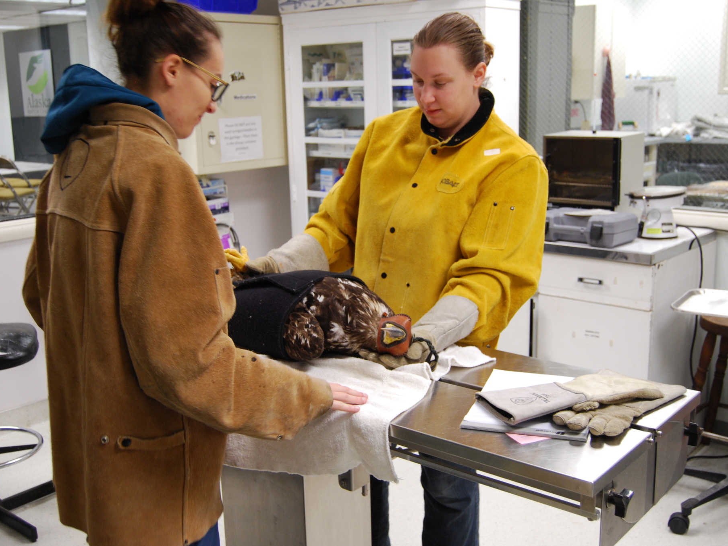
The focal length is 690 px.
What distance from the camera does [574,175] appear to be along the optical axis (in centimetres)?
343

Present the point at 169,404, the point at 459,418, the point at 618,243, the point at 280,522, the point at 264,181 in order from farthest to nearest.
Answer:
the point at 264,181
the point at 618,243
the point at 280,522
the point at 459,418
the point at 169,404

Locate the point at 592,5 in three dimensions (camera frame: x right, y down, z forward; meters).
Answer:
(1.24, -1.45, 3.77)

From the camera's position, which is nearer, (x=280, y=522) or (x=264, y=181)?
(x=280, y=522)

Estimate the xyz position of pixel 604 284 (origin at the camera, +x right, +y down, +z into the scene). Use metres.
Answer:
(1.06, 0.05, 3.07)

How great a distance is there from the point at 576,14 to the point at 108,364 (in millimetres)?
3511

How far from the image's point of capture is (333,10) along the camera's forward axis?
12.1ft

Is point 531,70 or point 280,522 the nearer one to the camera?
point 280,522

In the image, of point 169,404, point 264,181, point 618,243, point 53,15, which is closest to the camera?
point 169,404

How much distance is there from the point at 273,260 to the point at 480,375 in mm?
611

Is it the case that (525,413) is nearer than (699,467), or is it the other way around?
(525,413)

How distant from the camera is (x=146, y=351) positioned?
1.03 meters

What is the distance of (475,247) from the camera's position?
66.1 inches

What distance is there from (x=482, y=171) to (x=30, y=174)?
280 cm

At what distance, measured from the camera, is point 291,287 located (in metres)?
1.47

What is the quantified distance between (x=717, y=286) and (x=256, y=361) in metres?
2.95

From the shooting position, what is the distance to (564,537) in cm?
261

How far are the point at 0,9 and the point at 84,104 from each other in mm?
2927

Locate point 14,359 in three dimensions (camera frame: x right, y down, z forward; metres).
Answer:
(-1.29, 0.32, 2.53)

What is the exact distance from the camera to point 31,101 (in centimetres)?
362

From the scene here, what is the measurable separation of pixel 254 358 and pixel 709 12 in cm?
328

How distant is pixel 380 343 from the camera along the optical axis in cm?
152

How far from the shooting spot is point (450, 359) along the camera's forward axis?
162cm
